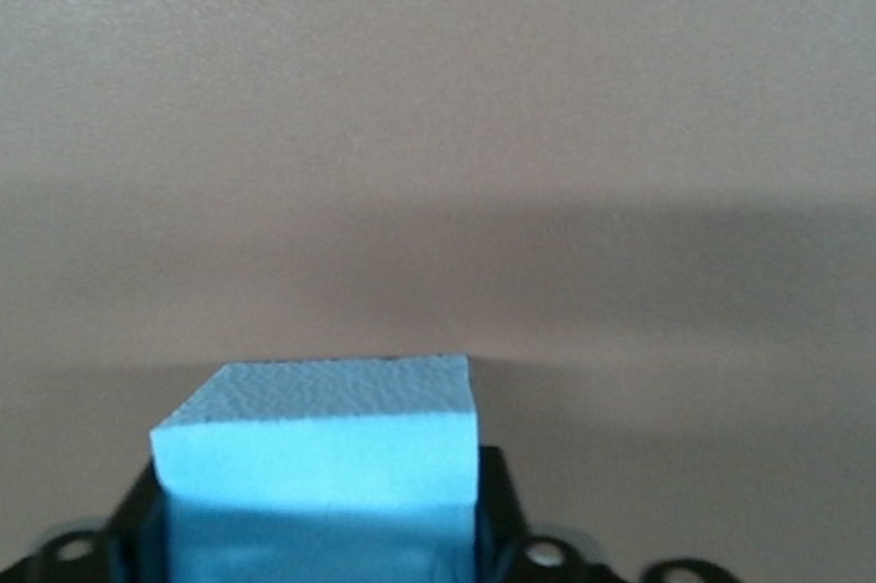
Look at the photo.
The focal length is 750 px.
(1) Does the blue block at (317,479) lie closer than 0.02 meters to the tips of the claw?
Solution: No
